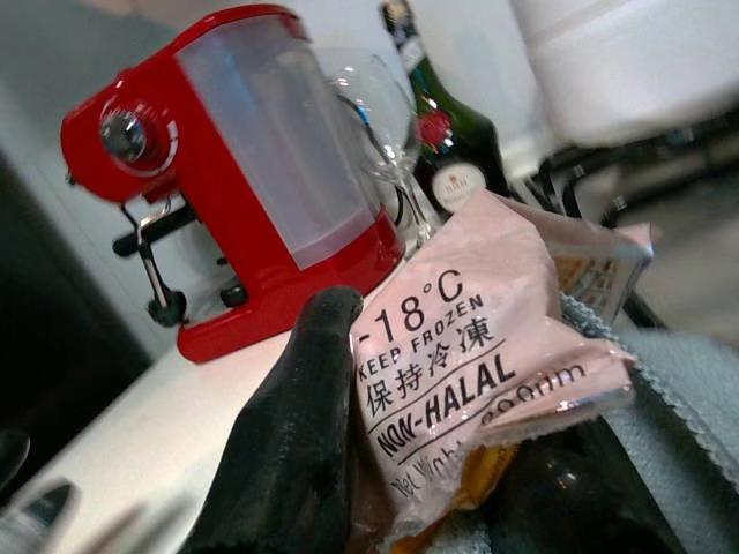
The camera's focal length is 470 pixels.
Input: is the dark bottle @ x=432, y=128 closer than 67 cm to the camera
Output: Yes.
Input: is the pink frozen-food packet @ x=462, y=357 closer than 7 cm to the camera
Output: Yes.
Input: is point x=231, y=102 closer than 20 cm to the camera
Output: No.
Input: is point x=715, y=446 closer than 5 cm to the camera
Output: No.
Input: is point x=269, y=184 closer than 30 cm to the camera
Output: No.
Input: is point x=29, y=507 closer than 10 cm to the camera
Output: No.
